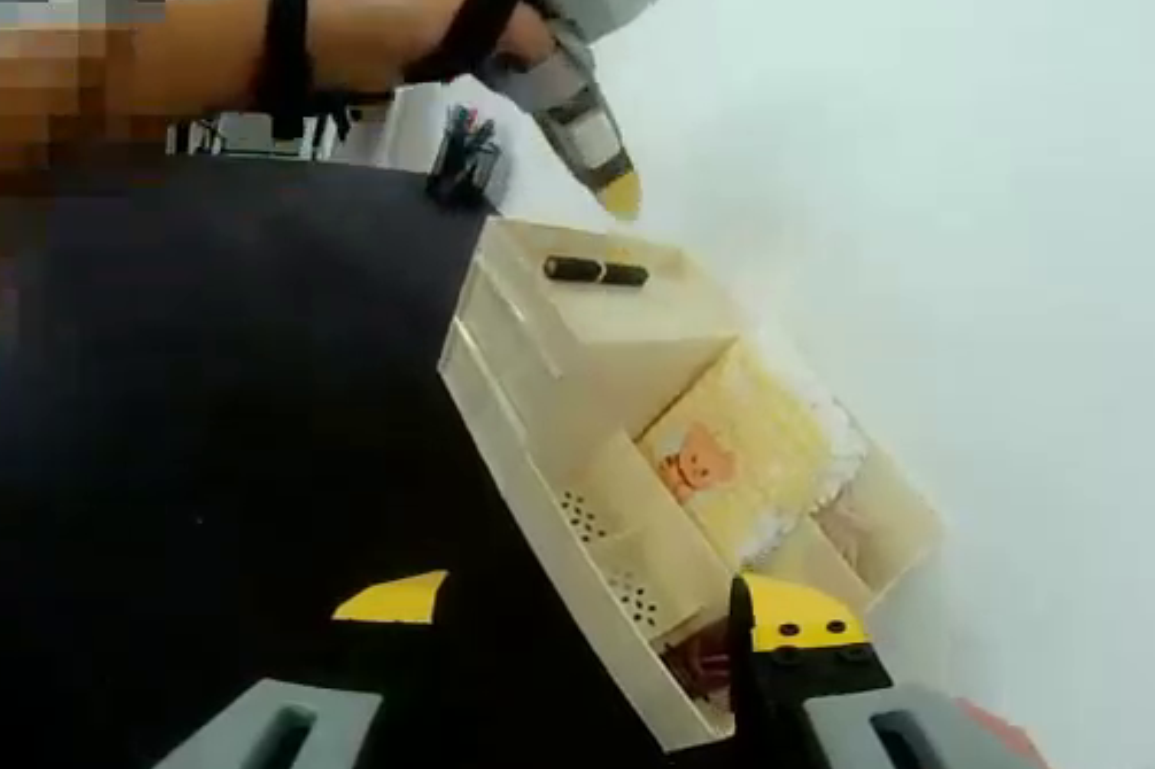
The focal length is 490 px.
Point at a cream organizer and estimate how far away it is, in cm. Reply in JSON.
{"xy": [568, 375], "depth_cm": 26.8}
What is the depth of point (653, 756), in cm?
21.7
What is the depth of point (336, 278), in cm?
42.8
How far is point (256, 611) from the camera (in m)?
0.186
